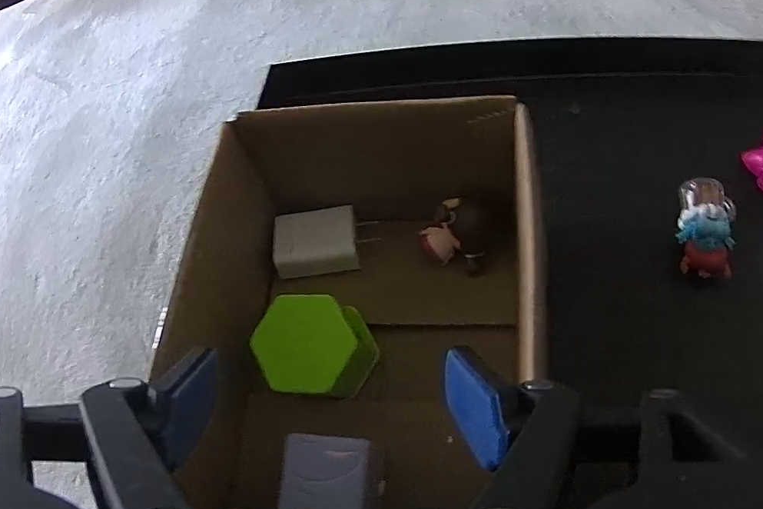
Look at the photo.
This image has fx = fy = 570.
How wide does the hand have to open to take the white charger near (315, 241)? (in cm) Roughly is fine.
4 cm
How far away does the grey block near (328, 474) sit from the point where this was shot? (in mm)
210 mm
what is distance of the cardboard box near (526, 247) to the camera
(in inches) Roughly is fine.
8 in
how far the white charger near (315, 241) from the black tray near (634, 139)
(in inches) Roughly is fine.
8 in
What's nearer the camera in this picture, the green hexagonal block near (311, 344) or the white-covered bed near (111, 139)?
The green hexagonal block
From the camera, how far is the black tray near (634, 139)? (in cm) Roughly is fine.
32 cm
